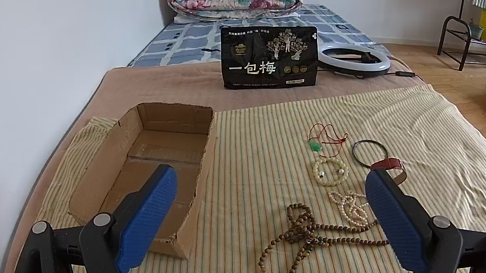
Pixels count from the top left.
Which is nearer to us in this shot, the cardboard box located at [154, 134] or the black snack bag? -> the cardboard box
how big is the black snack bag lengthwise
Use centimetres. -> 23.3 cm
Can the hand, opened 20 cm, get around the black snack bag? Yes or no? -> yes
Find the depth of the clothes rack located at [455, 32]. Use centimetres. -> 164.9 cm
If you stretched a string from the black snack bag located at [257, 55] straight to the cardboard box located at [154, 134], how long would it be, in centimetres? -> 29.8 cm
